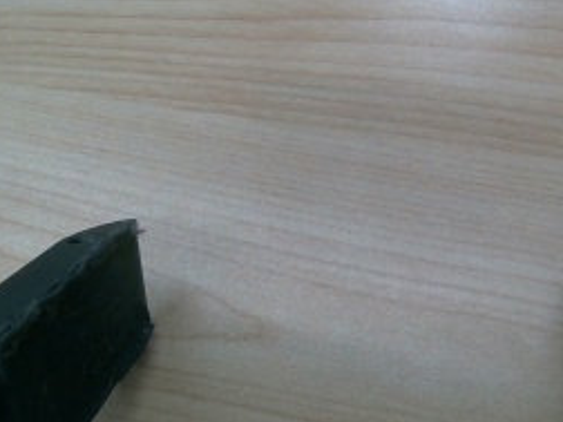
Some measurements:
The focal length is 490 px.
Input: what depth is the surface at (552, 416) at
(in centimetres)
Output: 10.5 centimetres
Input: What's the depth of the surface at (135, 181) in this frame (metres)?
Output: 0.151 metres
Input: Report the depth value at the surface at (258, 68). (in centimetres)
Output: 16.1 centimetres
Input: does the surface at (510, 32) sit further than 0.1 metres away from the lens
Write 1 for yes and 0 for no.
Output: 1
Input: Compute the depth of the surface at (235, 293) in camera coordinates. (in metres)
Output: 0.131 metres
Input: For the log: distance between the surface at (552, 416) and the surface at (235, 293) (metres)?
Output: 0.083 metres
